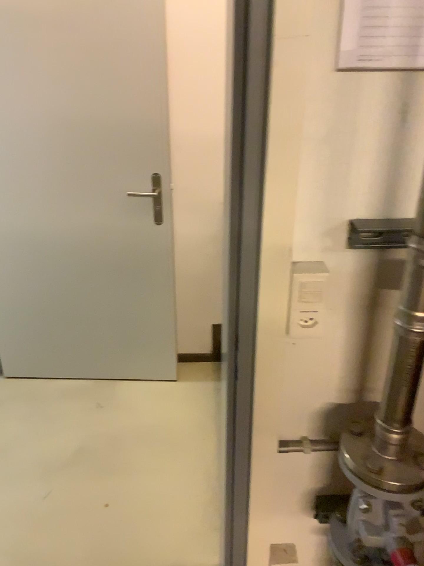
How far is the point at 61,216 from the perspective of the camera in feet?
6.97

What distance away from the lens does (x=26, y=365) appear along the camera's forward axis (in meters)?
2.47

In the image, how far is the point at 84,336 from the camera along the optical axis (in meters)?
2.38

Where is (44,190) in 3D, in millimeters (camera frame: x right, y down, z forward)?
(-736, -382, 2076)

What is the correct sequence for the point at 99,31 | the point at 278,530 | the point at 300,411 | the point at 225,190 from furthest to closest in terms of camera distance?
the point at 99,31 > the point at 225,190 > the point at 278,530 > the point at 300,411

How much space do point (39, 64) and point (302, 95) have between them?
1.50 meters

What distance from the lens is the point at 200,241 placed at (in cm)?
234

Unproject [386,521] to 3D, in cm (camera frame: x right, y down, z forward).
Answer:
(30, 42, 82)

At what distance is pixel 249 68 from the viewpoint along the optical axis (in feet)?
2.46

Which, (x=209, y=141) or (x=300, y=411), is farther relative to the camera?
(x=209, y=141)

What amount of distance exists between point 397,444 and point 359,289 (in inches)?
11.2

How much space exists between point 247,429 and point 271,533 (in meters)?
0.34

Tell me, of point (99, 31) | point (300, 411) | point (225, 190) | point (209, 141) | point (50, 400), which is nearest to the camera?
point (300, 411)

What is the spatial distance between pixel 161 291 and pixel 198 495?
3.00 ft

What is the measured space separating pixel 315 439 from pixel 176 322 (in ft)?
4.87

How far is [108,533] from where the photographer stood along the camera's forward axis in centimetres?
166

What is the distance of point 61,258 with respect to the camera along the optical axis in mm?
2213

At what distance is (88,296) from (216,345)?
74cm

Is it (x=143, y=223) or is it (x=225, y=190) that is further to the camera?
(x=143, y=223)

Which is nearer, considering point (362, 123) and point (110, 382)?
point (362, 123)

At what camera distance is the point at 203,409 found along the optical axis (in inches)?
89.2

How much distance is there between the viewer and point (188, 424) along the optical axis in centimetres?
217

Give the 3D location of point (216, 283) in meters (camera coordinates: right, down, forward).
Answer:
(0.03, 0.03, 2.44)
